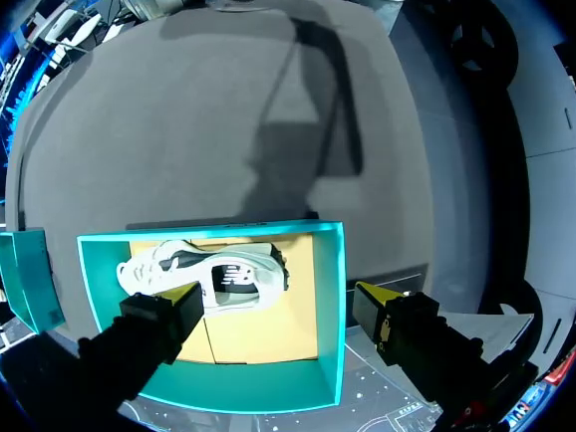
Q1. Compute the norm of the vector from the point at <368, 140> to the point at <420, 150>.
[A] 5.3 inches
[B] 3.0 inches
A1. A

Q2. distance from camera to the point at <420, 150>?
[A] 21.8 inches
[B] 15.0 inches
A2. B

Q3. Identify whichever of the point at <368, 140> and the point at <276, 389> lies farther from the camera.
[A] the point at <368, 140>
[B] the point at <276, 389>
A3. A

